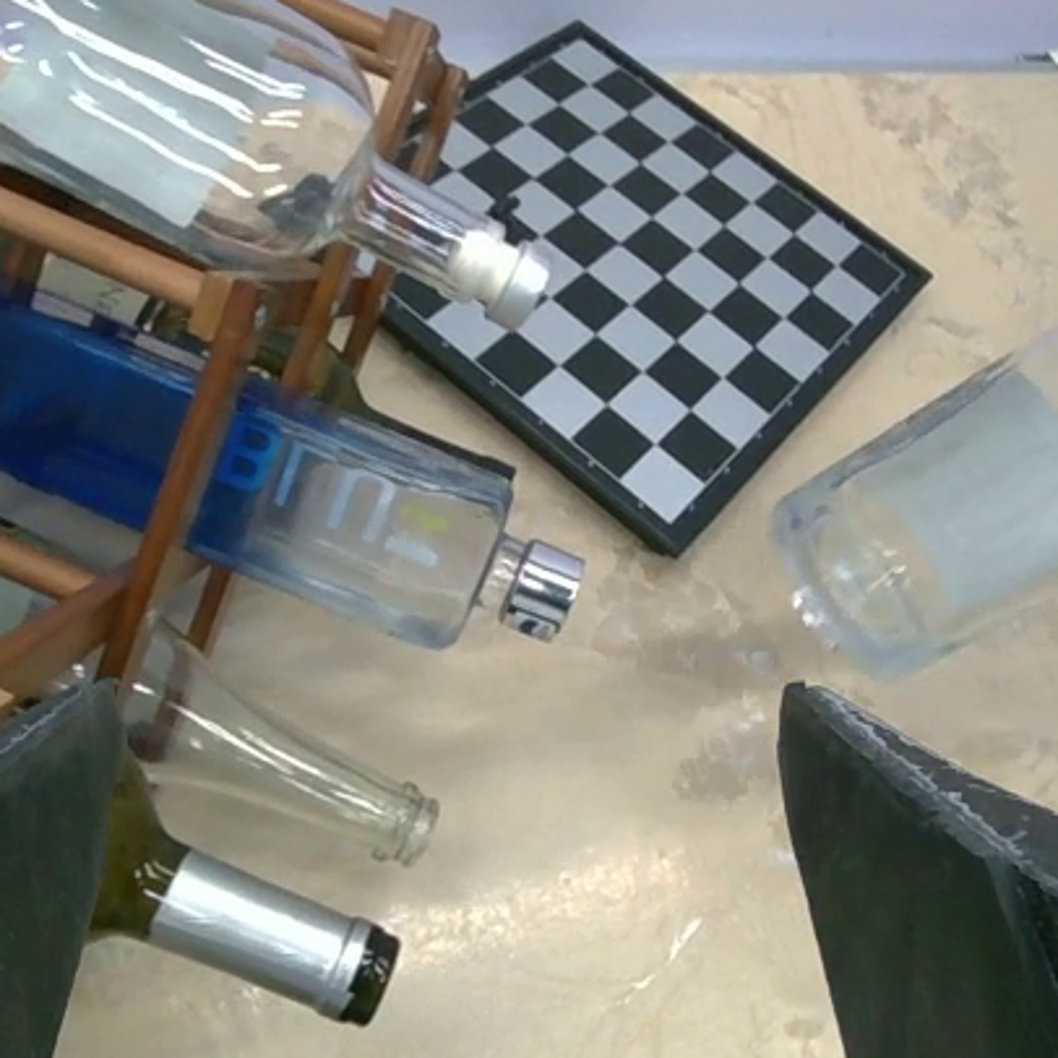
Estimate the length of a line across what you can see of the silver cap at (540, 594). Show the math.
Real span ≈ 3.2 cm
Edges: (525, 631), (560, 549)
Span in the image = √((560 − 525)² + (631 − 549)²) = 89 px
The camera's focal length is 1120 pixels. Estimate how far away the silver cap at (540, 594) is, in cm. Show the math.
Distance = focal length × real span / span in the image = 1120 × 3.2 / 89 = 40.3 cm
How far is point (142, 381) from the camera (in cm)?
38.9
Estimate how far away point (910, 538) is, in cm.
42.3
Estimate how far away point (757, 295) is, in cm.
70.3
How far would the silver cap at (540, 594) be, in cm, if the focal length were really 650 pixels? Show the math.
Distance = focal length × real span / span in the image = 650 × 3.2 / 89 = 23.4 cm
